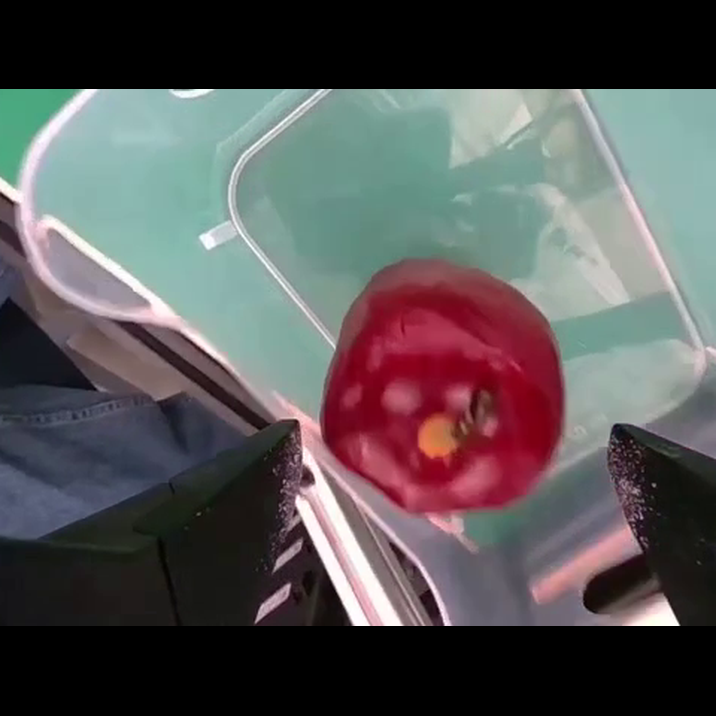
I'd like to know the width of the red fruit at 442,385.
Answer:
2.2 in.
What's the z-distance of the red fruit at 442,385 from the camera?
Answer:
4.2 in.
